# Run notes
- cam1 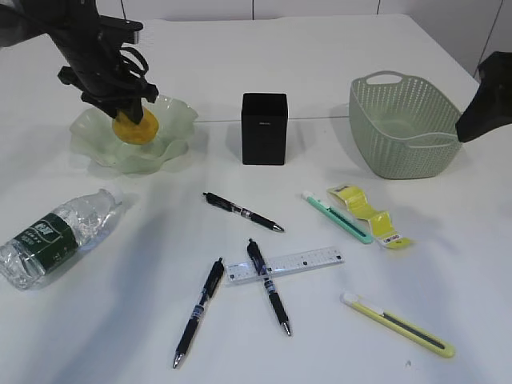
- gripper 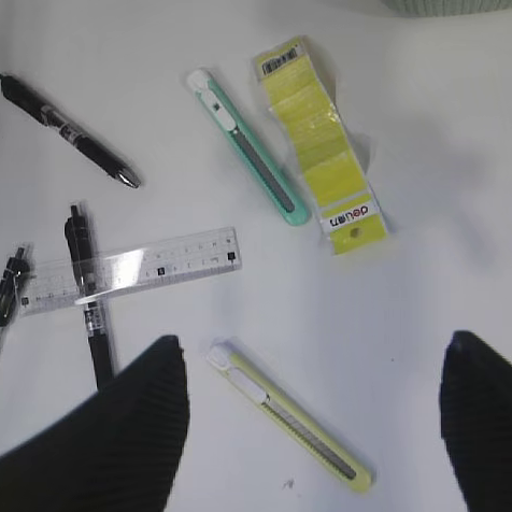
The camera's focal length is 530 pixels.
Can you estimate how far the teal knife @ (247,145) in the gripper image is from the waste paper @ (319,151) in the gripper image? About 5.0 cm, straight-line.
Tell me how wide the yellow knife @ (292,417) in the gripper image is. 1.7 cm or so.
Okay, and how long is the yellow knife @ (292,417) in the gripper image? Around 12.9 cm, longest side.
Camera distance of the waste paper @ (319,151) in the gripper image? The camera is 33.7 cm from the waste paper @ (319,151) in the gripper image.
